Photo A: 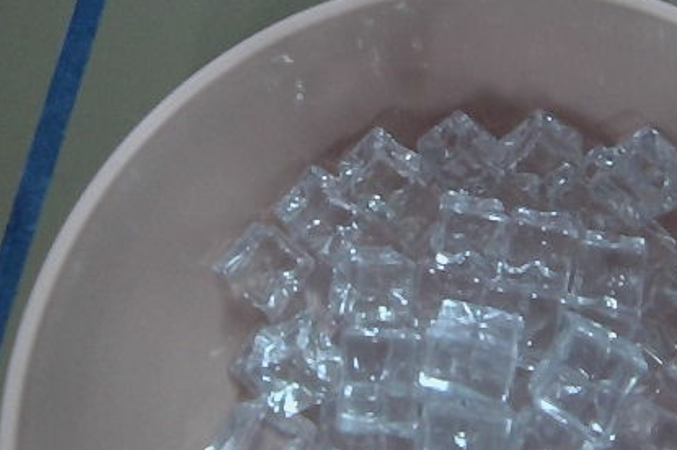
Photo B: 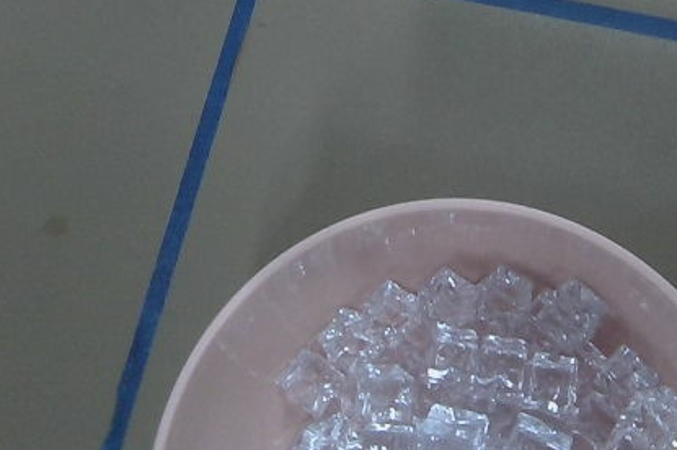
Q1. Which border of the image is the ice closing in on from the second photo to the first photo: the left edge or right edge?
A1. Right edge.

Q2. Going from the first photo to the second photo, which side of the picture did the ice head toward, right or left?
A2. Left.

